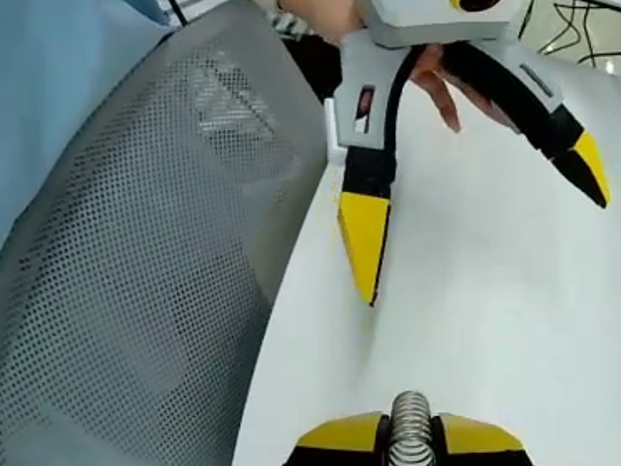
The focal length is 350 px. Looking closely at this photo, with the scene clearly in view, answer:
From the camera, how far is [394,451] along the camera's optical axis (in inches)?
3.60

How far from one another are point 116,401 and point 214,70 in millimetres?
242

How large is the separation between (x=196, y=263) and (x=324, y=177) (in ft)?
0.448

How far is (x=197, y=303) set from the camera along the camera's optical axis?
250 millimetres

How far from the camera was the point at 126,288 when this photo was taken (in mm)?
211

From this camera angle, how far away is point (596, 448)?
14.1cm

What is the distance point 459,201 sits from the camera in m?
0.271

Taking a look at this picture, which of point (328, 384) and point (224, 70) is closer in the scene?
point (328, 384)

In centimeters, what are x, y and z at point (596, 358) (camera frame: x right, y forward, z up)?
(19.4, 17.4, -8.6)

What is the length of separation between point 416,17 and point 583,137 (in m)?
0.121

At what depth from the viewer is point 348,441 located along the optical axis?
0.280 ft

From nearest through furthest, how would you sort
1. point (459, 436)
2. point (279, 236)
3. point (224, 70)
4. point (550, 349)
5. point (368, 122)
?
point (459, 436) → point (368, 122) → point (550, 349) → point (224, 70) → point (279, 236)

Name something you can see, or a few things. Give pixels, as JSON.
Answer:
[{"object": "mesh chair", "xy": [139, 358]}]

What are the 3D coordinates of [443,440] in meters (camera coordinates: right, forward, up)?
(0.035, 0.082, -0.059)

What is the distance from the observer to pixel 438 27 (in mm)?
139

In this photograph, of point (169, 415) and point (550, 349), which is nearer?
point (550, 349)

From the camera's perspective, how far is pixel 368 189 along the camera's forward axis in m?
0.156

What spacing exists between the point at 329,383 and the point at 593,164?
21.6 cm
